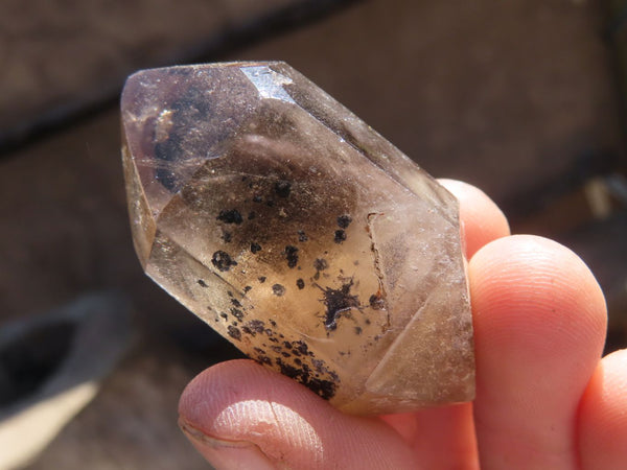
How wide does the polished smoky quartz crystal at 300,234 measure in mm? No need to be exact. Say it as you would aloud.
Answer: thirty millimetres
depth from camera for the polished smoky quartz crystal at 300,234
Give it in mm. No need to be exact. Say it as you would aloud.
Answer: one hundred two millimetres
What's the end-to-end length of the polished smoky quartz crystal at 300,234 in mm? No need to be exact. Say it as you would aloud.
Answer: fifty-five millimetres
